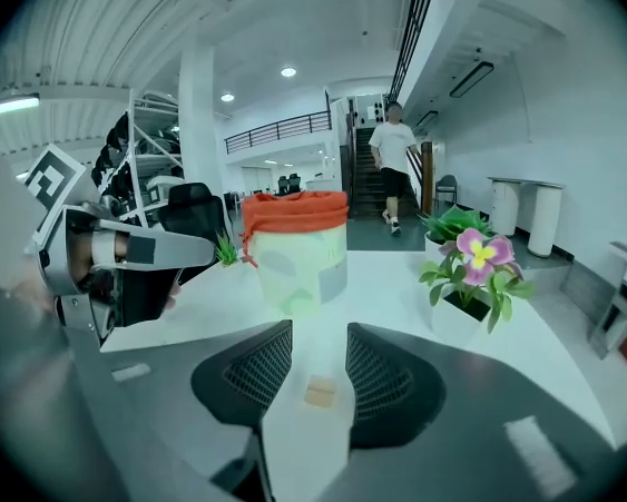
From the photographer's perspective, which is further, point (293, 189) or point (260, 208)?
point (293, 189)

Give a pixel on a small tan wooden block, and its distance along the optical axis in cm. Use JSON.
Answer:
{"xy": [320, 390], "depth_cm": 15.8}

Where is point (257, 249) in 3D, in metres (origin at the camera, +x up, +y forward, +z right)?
(0.001, 0.245, -0.083)

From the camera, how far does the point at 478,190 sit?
2.06 metres

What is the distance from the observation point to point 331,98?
4634 mm

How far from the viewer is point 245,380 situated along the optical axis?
0.07 metres

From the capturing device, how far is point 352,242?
1.96 metres

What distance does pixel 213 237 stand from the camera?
1266 mm

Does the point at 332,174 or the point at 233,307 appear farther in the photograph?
the point at 332,174

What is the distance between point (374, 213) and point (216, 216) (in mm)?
2416

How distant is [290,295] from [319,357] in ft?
0.33

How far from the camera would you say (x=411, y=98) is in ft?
6.96

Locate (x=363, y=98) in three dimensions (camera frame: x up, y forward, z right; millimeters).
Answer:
(5263, 4397, 1672)

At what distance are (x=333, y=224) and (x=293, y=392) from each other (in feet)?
0.71

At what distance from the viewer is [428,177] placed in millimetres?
2128

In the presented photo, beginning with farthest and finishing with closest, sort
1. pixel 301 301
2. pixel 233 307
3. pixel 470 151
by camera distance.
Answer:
pixel 470 151 → pixel 233 307 → pixel 301 301

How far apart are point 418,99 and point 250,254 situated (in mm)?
3961

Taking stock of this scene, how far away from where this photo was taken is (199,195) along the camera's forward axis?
1.16 meters
